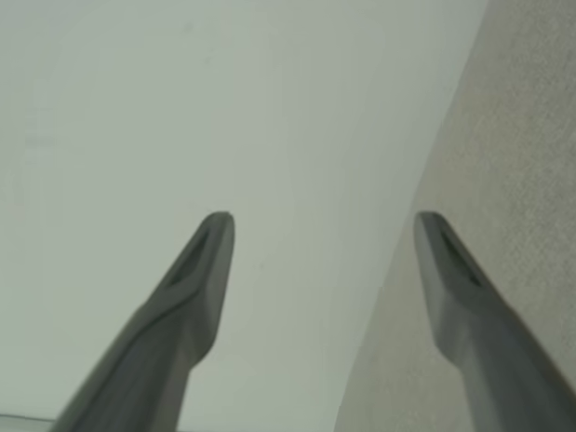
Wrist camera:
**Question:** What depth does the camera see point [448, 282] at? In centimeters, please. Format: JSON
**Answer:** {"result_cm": 8.3}

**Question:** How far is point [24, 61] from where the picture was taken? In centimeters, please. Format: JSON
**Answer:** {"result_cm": 63.4}

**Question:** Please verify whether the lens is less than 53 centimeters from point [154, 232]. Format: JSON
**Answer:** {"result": false}

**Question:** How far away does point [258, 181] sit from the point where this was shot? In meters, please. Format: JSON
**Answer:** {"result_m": 0.718}

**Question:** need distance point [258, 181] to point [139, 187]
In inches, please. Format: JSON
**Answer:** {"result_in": 7.7}

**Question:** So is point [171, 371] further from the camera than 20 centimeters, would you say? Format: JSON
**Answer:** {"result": false}

